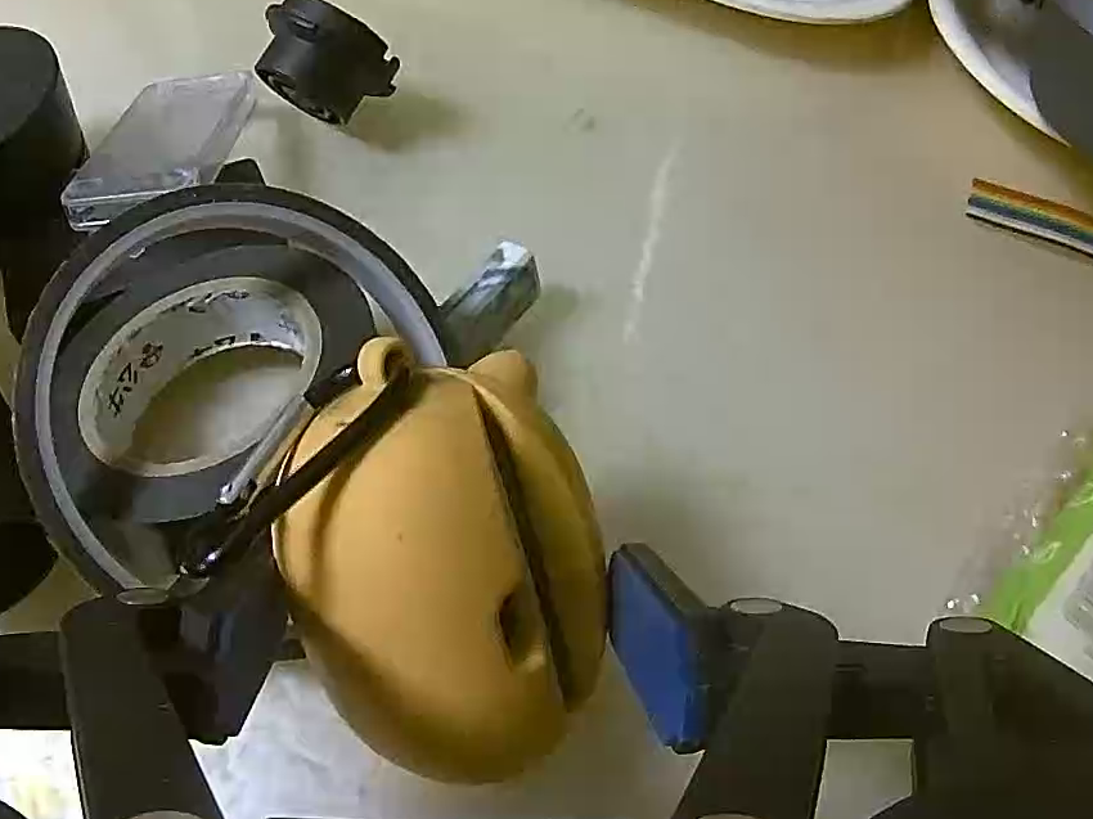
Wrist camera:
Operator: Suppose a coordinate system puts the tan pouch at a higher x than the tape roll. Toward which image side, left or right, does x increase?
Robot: Right.
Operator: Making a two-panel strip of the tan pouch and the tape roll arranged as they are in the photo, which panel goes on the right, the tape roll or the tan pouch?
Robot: The tan pouch.
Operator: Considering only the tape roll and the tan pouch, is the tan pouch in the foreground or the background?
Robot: The foreground.
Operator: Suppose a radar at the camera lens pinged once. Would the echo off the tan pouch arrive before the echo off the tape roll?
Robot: Yes.
